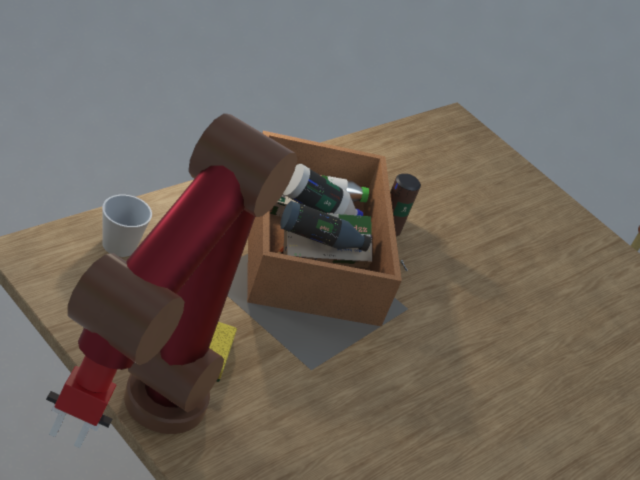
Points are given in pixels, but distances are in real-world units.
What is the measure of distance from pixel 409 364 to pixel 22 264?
719 millimetres

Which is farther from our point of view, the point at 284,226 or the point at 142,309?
the point at 284,226

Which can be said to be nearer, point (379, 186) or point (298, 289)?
point (298, 289)

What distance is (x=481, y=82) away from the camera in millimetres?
4893

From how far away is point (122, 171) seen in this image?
12.485ft

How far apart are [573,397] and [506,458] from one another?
242 millimetres

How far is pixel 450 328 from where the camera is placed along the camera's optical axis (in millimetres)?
2289

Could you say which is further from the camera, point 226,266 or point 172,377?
point 172,377

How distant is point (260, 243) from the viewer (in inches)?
85.11

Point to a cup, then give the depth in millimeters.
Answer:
(124, 223), 2212 millimeters

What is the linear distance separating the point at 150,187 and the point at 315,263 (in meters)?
1.749

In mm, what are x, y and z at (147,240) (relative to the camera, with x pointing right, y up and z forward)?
(-229, -1, 1578)

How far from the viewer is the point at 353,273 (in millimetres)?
2146

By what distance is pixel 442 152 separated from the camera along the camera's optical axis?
274.7 cm

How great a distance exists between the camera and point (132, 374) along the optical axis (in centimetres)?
188.2

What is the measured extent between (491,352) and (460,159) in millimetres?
623

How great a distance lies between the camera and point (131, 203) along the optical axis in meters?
2.191

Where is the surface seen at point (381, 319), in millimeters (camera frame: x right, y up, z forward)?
(115, -149, 2225)
